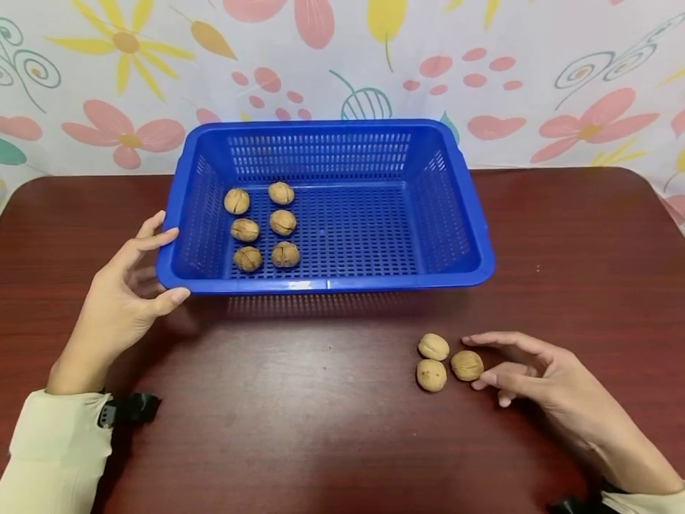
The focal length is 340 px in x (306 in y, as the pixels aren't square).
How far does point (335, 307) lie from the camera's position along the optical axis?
1.432 feet

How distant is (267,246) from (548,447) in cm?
41.0

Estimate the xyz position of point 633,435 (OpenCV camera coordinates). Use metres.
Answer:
(0.246, 0.168, 0.303)

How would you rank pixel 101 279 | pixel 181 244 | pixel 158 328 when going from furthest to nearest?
pixel 158 328, pixel 181 244, pixel 101 279

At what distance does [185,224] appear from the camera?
0.370 m

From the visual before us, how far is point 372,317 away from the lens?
17.11 inches

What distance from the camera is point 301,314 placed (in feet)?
1.410

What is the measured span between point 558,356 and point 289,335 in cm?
28.5

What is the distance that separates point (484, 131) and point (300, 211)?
27.9 cm

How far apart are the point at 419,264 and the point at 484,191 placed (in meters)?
0.239

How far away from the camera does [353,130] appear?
0.477 meters

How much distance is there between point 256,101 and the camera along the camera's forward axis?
1.372 ft

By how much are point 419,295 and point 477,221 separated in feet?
0.423

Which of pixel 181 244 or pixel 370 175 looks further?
pixel 370 175

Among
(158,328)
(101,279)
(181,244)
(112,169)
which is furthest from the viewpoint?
(112,169)

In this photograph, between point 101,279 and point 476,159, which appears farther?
point 476,159

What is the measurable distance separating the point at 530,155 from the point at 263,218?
41.6 cm

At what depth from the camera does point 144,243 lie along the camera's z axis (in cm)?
32.9

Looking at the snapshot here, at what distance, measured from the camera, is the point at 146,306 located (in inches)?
12.31

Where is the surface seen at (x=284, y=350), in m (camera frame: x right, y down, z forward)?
(-0.071, 0.124, 0.403)

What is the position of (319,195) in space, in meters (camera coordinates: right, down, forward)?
(-0.035, -0.103, 0.514)

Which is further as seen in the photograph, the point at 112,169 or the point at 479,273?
the point at 112,169

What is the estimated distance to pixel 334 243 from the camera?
0.474m
